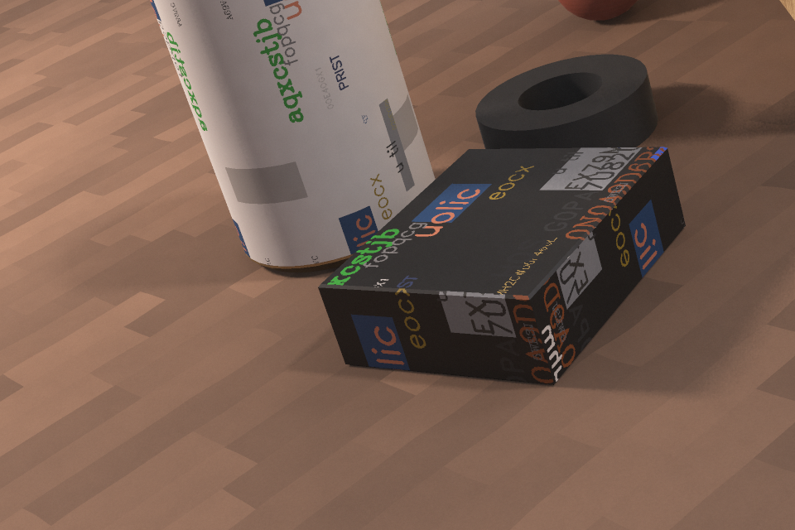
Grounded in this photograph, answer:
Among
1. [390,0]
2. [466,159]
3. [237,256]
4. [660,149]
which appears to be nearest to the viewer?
[660,149]

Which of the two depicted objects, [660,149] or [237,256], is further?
[237,256]

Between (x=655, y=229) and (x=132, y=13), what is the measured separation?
0.550m

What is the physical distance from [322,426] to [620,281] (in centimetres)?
9.7

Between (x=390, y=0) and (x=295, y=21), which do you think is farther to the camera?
(x=390, y=0)

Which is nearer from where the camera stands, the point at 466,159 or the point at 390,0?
the point at 466,159

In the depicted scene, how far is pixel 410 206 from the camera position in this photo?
48.5 centimetres

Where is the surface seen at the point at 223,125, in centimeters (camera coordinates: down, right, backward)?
(-4.7, -5.8, -51.1)

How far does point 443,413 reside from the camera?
1.398 feet

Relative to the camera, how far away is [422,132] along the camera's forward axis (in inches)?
24.39

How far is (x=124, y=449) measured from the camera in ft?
1.512

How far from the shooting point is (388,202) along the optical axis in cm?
52.3

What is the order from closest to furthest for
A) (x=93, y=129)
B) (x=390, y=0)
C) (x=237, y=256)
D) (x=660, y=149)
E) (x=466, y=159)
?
1. (x=660, y=149)
2. (x=466, y=159)
3. (x=237, y=256)
4. (x=93, y=129)
5. (x=390, y=0)

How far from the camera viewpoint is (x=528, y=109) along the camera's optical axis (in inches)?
21.87

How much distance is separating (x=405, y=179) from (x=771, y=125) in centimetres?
12.8

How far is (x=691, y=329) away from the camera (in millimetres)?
427

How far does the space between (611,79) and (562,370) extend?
0.169 metres

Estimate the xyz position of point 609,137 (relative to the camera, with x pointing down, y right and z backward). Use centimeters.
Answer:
(-4.5, 7.4, -53.9)

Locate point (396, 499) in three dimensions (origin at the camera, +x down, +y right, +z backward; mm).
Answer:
(61, 0, -396)

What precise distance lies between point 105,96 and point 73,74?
0.214ft

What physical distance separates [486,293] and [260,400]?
8.6 cm

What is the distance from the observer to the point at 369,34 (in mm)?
509

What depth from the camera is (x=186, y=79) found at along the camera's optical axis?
51.3 centimetres
